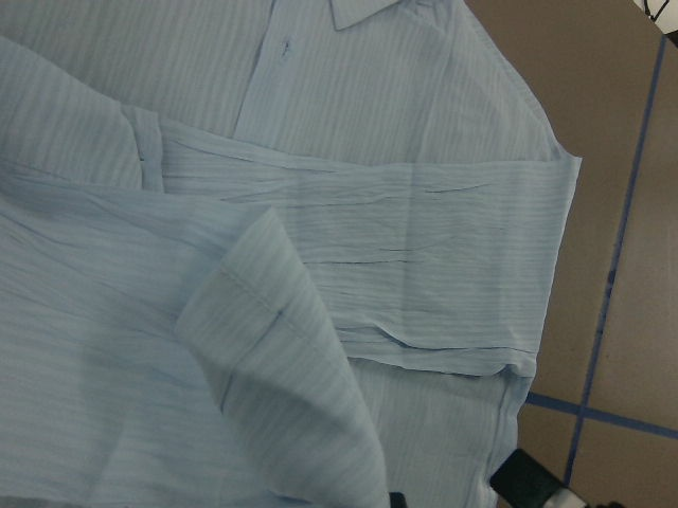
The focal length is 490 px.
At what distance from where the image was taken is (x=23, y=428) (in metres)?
0.229

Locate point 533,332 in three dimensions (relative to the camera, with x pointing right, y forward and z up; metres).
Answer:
(0.156, 0.397, -0.061)

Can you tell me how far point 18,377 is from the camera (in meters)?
0.227

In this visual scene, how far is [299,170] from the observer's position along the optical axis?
0.992ft

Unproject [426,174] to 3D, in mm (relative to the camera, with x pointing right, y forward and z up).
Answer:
(62, 354, 60)

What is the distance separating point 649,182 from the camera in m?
0.515

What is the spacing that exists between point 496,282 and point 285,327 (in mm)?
220

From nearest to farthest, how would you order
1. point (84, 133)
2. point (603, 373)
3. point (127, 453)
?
point (84, 133), point (127, 453), point (603, 373)

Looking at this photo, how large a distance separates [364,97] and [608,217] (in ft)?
0.962

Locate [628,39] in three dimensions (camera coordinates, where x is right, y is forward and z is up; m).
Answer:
(0.289, 0.489, 0.217)

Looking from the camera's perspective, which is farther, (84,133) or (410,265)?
(410,265)

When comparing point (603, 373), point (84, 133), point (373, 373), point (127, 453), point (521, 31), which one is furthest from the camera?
point (603, 373)

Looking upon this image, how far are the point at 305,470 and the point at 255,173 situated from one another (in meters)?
0.163

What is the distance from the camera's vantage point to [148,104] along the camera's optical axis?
25.8cm

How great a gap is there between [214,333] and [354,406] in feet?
0.240

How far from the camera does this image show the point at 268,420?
221 millimetres

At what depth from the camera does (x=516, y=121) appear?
0.404 meters

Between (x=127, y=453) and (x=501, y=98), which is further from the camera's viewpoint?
(x=501, y=98)

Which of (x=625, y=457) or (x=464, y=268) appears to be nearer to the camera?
(x=464, y=268)

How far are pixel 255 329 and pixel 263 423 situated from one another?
0.042m

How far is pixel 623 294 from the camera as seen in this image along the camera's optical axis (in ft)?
1.614

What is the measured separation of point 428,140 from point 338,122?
75 millimetres

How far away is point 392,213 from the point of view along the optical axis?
0.339 meters
